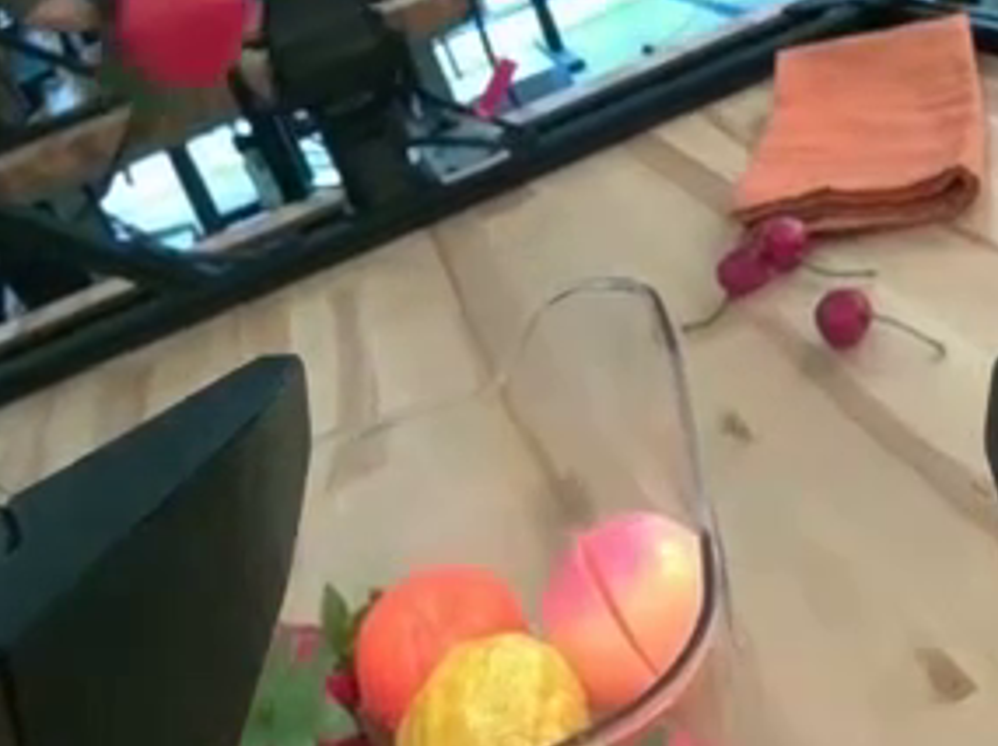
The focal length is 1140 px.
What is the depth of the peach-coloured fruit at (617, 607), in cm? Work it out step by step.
Real size ≈ 4.9 cm
Opposite edges: (570, 663), (689, 525)
Size in the image = √((689 - 570)² + (663 - 525)²) = 182 px
Depth = focal length × real size / size in the image = 1140 × 4.9 / 182 = 30.7 cm
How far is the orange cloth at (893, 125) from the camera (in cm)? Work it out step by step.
Real size ≈ 12.0 cm
Opposite edges: (759, 145), (981, 113)
Size in the image = √((981 - 759)² + (145 - 113)²) = 224 px
Depth = focal length × real size / size in the image = 1140 × 12.0 / 224 = 61.1 cm
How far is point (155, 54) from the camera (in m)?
0.262
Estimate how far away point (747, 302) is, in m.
0.514
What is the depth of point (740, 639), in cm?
33.1
